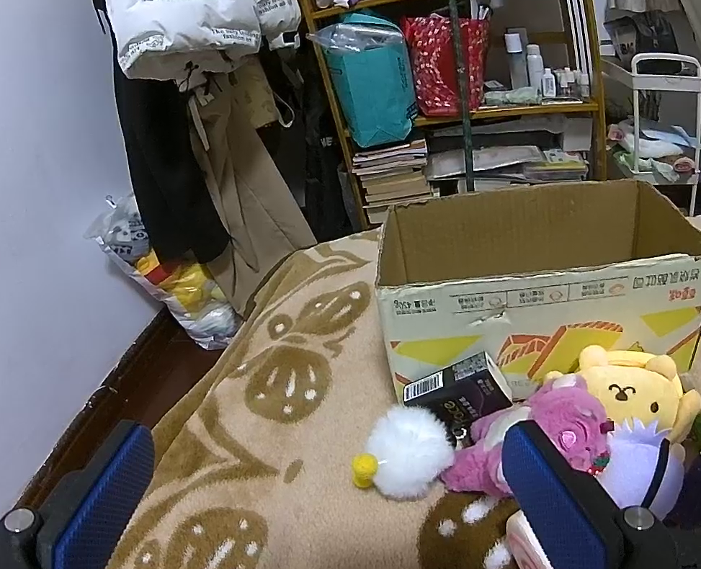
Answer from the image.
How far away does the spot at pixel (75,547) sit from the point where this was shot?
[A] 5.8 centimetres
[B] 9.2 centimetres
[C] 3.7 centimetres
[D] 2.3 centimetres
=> A
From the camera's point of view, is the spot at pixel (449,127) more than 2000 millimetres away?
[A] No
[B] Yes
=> A
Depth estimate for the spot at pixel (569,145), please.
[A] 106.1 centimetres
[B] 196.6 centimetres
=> A
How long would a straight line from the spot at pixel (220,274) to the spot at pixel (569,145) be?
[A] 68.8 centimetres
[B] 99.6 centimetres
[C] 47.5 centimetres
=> B
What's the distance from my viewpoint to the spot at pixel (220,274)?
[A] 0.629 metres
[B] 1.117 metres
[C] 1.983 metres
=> B
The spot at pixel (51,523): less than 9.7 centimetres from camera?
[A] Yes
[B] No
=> A
